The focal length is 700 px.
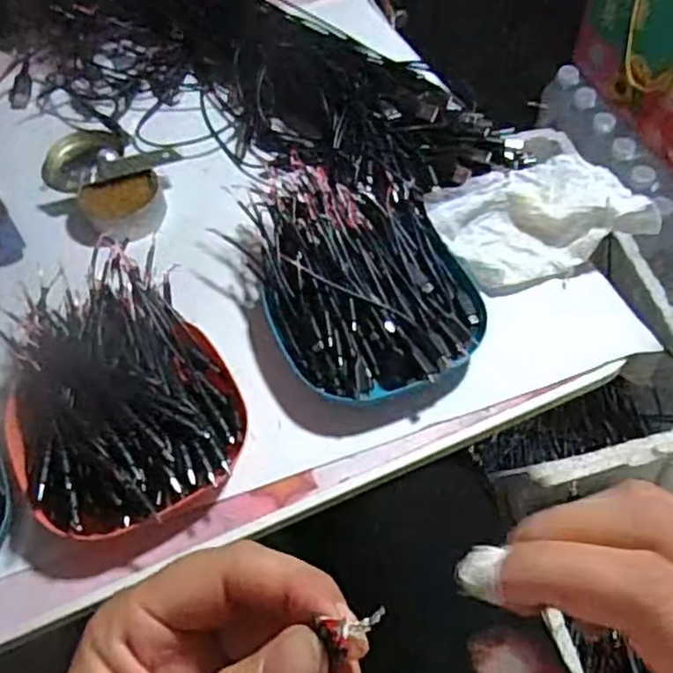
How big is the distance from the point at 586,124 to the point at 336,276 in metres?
0.74

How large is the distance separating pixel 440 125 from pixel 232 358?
0.814ft

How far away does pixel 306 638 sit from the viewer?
0.18 meters

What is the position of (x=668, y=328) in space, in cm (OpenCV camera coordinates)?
(39.3, -1.0, 83.2)

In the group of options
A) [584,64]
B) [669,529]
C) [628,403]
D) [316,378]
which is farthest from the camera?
[584,64]

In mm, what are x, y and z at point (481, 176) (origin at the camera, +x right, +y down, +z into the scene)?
(107, -118, 518)

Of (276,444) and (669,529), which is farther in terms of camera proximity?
(276,444)

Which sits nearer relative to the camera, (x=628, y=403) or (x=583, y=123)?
(x=628, y=403)

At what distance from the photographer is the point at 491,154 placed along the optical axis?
537mm

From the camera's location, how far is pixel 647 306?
861mm

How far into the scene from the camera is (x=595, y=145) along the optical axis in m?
1.04

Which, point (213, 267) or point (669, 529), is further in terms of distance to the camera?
point (213, 267)

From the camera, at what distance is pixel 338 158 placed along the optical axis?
542 mm

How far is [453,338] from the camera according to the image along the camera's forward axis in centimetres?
45.8

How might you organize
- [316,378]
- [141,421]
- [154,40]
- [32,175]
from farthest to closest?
[154,40], [32,175], [316,378], [141,421]

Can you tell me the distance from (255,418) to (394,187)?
200mm

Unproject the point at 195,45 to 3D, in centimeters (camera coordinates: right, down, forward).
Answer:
(-13.7, -28.3, 68.3)

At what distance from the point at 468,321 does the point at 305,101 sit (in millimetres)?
244

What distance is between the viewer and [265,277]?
49.0 cm

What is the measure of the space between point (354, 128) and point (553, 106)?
673 mm

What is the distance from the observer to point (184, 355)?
45.1 cm

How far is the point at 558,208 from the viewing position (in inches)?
20.12

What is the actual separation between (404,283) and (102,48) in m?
0.40
